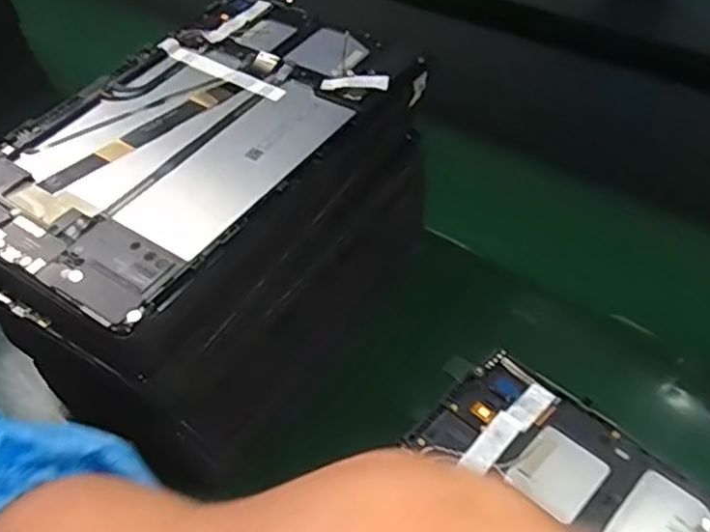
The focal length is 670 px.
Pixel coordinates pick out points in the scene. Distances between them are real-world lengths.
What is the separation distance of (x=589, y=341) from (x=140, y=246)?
277 millimetres

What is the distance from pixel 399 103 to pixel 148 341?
0.641ft

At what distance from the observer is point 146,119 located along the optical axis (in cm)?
34.8

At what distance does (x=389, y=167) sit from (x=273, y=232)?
0.117 metres

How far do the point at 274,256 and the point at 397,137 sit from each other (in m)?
0.121

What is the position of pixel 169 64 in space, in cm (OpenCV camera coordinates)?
(-10.9, -11.8, 38.9)

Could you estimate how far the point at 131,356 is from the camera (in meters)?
0.266

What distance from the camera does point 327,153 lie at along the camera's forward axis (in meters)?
0.336

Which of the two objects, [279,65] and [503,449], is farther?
[279,65]

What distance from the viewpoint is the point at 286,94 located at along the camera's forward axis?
1.199 ft

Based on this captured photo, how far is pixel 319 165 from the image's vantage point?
332 millimetres

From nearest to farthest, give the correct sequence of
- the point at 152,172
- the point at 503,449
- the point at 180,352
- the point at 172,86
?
the point at 503,449 → the point at 180,352 → the point at 152,172 → the point at 172,86

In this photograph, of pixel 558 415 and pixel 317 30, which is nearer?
pixel 558 415

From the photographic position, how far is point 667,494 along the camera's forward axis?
25.3cm

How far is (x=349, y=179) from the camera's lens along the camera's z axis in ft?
1.213

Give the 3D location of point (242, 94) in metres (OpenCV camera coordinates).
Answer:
(-0.062, -0.093, 0.365)

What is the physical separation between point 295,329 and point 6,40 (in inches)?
17.29

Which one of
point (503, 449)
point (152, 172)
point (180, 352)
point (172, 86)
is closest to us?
point (503, 449)

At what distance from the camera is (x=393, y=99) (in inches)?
14.59

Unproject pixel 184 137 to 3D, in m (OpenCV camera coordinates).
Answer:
(-0.087, -0.065, 0.339)

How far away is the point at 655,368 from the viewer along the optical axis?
407 millimetres

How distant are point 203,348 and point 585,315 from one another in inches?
9.83

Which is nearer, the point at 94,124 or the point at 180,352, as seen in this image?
the point at 180,352
